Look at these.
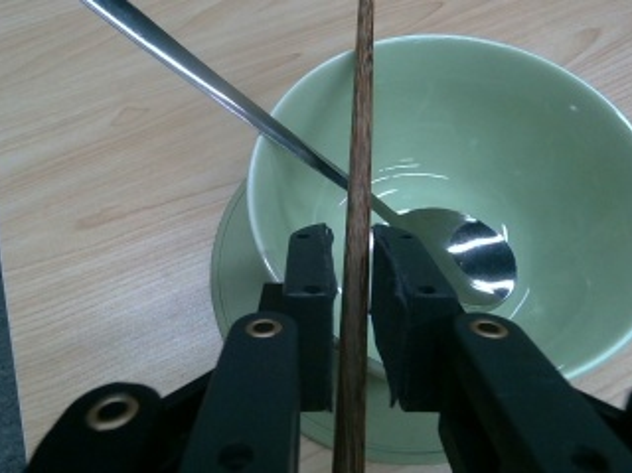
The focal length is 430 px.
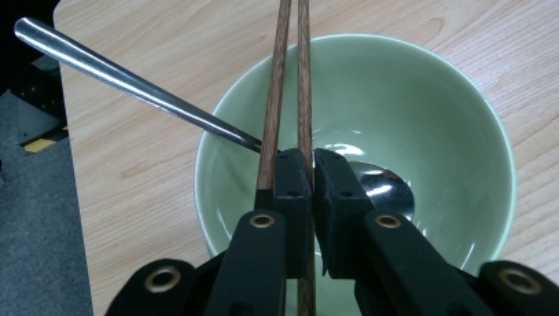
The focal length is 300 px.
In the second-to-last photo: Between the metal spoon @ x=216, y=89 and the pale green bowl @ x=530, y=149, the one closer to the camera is the metal spoon.
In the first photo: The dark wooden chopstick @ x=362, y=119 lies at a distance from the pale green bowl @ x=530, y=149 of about 0.08 m.
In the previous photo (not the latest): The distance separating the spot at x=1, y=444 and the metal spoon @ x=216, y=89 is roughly 0.90 m.
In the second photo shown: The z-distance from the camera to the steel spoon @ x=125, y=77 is 0.12 m.
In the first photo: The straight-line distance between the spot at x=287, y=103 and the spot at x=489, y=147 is 0.09 m.
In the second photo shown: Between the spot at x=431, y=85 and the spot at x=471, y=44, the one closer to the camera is the spot at x=431, y=85.
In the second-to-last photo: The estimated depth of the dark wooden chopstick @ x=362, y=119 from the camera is 0.12 m.
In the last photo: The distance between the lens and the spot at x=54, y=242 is 0.95 m.
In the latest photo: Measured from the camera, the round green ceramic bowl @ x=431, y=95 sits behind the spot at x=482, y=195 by 0.02 m.
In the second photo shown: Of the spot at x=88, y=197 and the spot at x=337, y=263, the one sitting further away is the spot at x=88, y=197.
